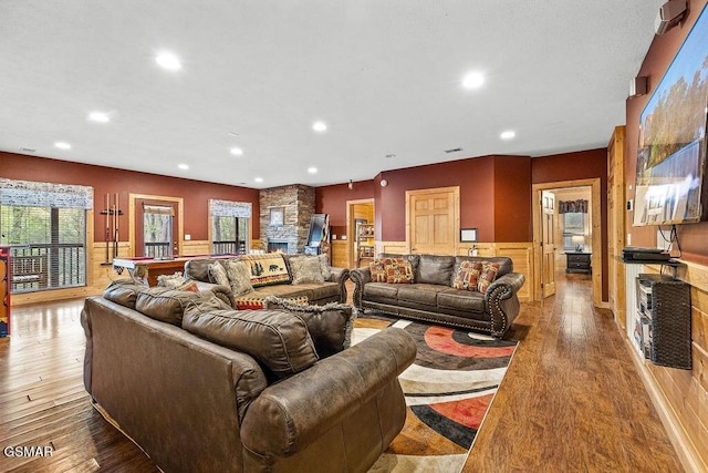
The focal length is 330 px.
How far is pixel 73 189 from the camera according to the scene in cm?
595

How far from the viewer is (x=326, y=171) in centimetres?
704

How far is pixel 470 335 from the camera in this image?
12.3 feet

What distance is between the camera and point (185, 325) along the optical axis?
1.52 metres

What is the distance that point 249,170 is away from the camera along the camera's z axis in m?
6.80

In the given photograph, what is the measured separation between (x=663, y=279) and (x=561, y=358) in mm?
1586

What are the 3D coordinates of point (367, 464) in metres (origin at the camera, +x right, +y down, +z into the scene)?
(0.06, 1.04, 1.49)

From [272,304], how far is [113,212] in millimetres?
6514

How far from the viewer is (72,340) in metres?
3.62

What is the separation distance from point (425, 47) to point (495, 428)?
263cm

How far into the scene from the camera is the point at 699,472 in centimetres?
154

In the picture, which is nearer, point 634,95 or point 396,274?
point 634,95

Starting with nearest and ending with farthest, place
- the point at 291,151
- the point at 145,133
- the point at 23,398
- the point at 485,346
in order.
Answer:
the point at 23,398, the point at 485,346, the point at 145,133, the point at 291,151

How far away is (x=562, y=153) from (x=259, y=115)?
487 centimetres

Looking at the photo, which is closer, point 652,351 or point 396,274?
point 652,351

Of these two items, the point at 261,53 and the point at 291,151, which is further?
the point at 291,151

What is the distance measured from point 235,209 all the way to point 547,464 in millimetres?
8481

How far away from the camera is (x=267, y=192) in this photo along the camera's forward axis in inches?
364

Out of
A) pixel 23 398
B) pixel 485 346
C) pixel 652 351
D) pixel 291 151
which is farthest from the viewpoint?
pixel 291 151

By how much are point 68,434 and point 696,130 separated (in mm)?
3655

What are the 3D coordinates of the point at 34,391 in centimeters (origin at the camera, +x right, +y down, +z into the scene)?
(-241, 117, 246)

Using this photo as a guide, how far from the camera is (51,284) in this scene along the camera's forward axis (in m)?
5.86

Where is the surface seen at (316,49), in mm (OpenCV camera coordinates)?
(-278, -1400, 2445)
